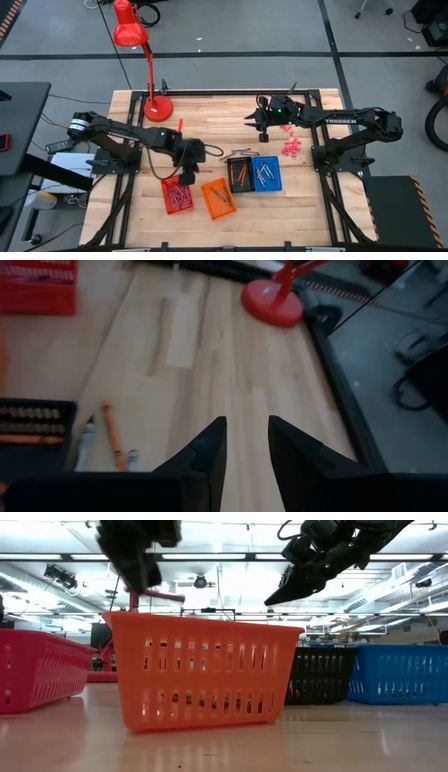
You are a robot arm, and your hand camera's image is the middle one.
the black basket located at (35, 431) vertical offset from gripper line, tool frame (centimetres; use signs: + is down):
+6.8
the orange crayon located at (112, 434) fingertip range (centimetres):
20.7
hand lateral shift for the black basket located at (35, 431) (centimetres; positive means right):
-20.8
